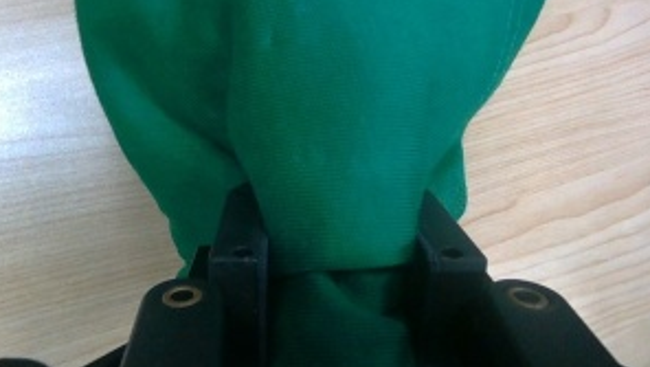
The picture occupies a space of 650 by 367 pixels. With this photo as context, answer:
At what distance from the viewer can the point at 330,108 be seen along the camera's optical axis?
8.1cm

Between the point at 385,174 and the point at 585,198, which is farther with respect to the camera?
the point at 585,198

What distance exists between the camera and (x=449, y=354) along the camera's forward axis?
0.266ft

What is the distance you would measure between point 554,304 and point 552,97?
0.807 ft

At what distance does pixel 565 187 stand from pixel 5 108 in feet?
0.926

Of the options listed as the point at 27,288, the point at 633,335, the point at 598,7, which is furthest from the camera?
the point at 598,7

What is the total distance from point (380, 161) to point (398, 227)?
0.012 m

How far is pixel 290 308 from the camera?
8.4 centimetres

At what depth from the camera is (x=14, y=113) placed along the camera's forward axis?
17.8cm

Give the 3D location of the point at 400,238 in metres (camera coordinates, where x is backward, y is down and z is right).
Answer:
(-0.085, 0.010, 0.013)

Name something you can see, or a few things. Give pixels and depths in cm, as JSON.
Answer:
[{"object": "green cloth", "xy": [319, 82], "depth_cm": 8.0}]

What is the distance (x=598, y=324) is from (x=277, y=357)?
0.824 feet

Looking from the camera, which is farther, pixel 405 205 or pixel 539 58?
pixel 539 58

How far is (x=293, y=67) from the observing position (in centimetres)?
7.9

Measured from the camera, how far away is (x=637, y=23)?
1.068 feet

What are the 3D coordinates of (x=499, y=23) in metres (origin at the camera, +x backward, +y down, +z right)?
(-0.087, -0.028, 0.030)

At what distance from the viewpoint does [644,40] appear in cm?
32.5

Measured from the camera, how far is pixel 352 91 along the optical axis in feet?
0.265
